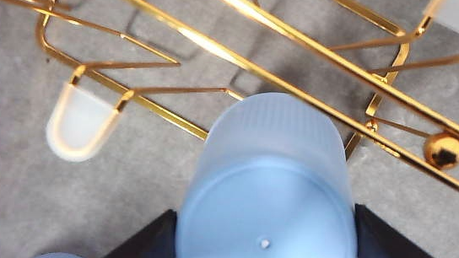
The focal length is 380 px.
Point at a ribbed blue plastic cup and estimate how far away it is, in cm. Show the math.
Location: (267, 238)
Edge pixels: (177, 223), (351, 201)
Apparent size = sqrt((351 - 177)**2 + (223 - 201)**2) = 175 px
True size ~ 5.4 cm
Depth = focal length * true size / apparent size = 380 * 5.4 / 175 = 11.7 cm
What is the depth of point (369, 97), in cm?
26.2
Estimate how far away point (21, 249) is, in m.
0.29
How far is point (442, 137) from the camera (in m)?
0.09
